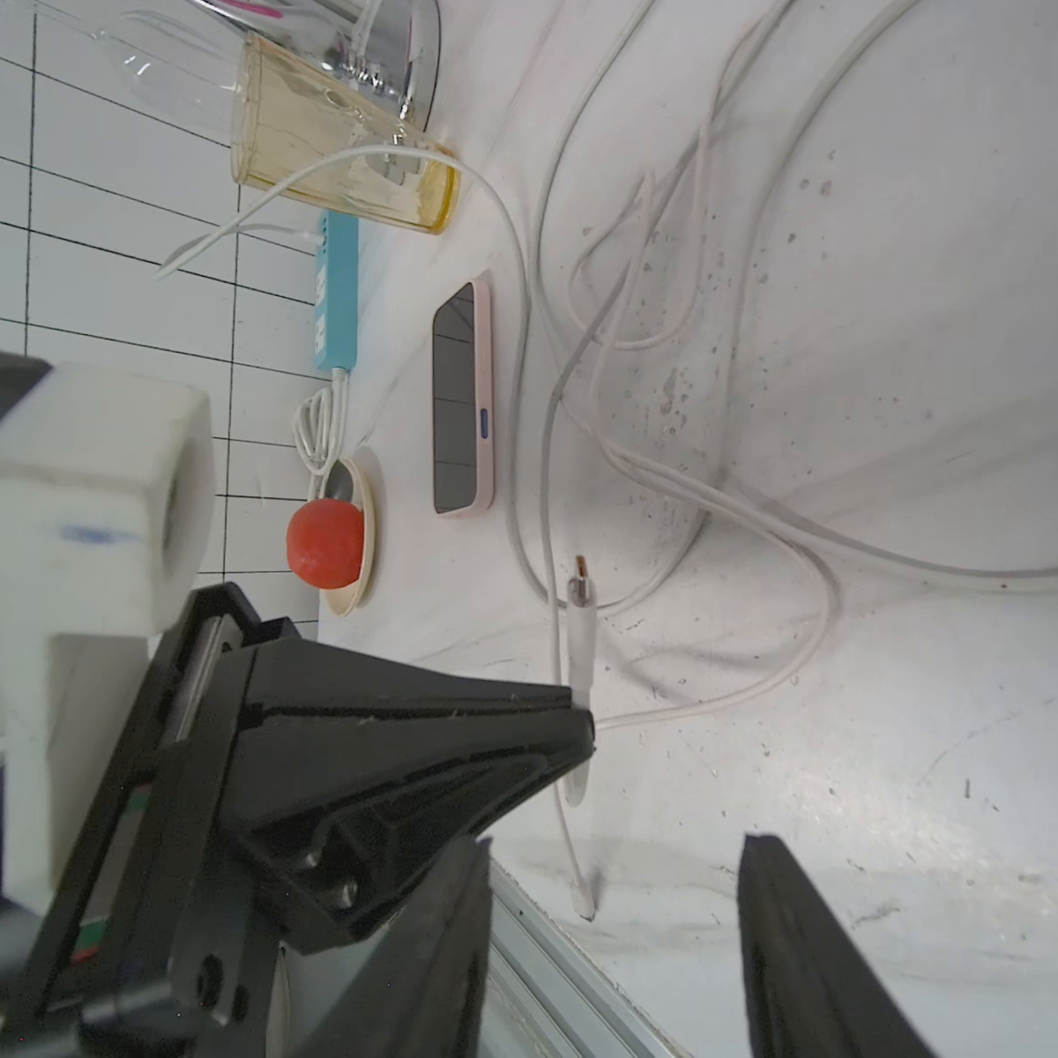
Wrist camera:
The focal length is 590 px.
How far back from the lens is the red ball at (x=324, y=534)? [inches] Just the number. 21.3
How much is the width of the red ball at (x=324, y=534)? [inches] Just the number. 2.6
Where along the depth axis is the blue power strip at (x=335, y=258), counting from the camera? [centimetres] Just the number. 63.2
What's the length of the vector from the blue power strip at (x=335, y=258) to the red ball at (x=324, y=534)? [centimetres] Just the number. 29.0
